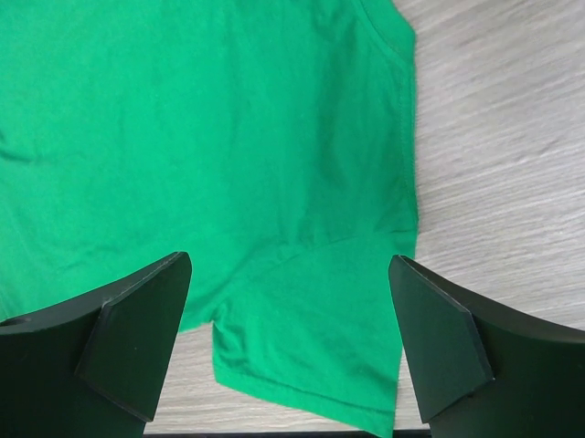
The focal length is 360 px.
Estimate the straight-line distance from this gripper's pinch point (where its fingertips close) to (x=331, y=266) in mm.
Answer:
143

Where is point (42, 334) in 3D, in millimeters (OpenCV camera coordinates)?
(-45, 21, 64)

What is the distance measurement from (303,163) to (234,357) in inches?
7.59

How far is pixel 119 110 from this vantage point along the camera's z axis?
0.345 metres

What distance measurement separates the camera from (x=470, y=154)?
0.781ft

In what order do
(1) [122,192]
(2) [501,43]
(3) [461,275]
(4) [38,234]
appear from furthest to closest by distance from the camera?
(4) [38,234], (1) [122,192], (3) [461,275], (2) [501,43]

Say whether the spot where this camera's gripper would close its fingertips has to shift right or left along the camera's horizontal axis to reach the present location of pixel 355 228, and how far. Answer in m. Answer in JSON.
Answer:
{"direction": "right", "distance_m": 0.050}

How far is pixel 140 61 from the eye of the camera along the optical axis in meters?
0.328

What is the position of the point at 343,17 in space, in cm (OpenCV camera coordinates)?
(3.5, -14.4, 25.4)

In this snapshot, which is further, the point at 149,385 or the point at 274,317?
the point at 274,317

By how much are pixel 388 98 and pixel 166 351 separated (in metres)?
0.214

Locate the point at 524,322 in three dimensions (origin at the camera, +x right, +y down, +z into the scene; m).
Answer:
(0.051, 0.023, 0.078)

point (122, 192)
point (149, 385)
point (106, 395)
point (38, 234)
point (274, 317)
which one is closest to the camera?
point (106, 395)

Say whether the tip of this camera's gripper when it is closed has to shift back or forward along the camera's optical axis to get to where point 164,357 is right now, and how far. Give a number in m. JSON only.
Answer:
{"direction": "back", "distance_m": 0.026}

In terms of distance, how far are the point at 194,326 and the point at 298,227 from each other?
0.153 m

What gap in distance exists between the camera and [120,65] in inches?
13.32

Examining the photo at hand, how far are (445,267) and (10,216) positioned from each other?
19.94 inches

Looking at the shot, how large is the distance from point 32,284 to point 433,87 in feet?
1.661

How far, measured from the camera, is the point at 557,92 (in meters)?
0.215

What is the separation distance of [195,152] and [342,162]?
0.435 feet

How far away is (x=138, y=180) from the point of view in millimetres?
348

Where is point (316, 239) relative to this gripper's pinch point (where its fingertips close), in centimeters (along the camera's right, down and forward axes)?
(2.1, -0.1, 13.9)

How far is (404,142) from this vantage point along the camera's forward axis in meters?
0.252

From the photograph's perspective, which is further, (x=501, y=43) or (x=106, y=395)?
(x=501, y=43)

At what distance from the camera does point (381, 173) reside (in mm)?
261

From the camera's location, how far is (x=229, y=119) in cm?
30.2

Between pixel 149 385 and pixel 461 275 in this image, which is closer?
pixel 149 385
